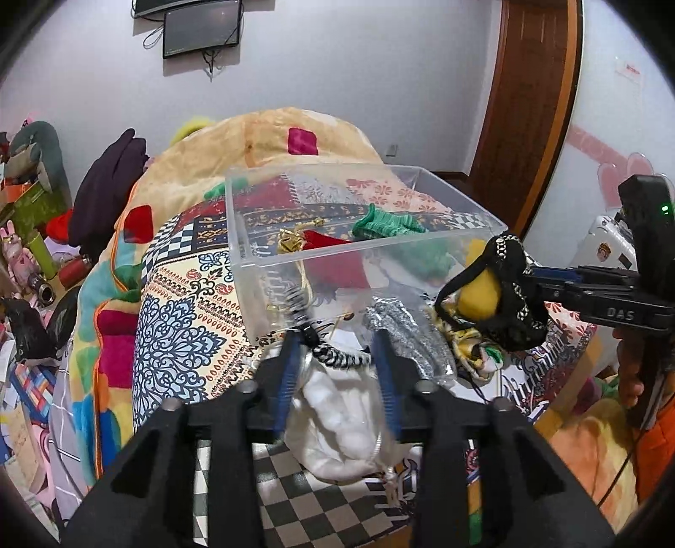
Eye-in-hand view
Straight-line distance, the surface at [364, 437] to the surface at [344, 471] (cm)? Number only.
2.6
Estimate the distance from the camera to the surface at [364, 437]. (in cm) Number only.
9.8
How far is the surface at [506, 191] from me, looking through this camera (cm)? Number only.
167.8
how far behind the surface at [344, 471], depth-wise, is the surface at [465, 98] (cm)? Number only.
144.8
